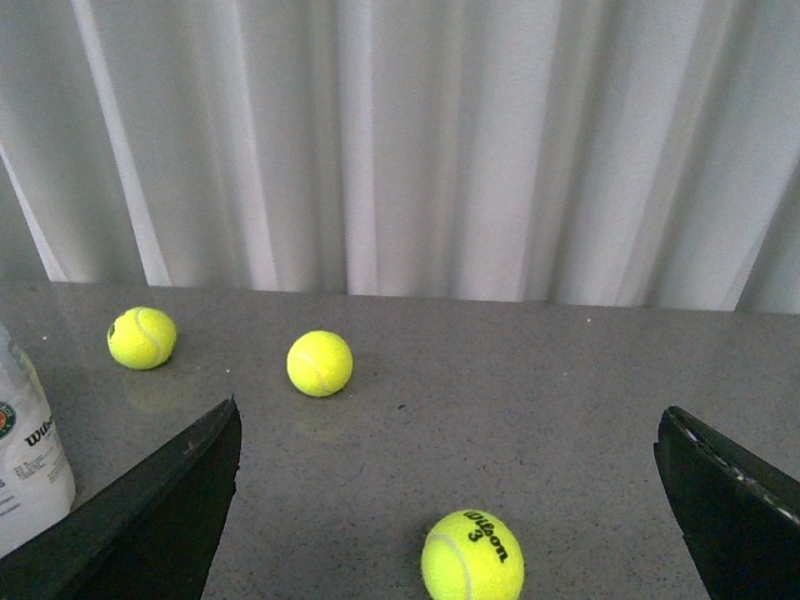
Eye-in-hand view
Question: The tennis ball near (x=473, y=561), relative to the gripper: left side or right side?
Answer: right

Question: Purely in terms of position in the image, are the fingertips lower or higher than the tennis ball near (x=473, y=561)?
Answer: higher

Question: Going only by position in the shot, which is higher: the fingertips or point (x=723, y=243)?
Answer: point (x=723, y=243)

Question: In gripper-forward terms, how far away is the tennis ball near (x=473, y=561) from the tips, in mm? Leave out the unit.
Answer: 110

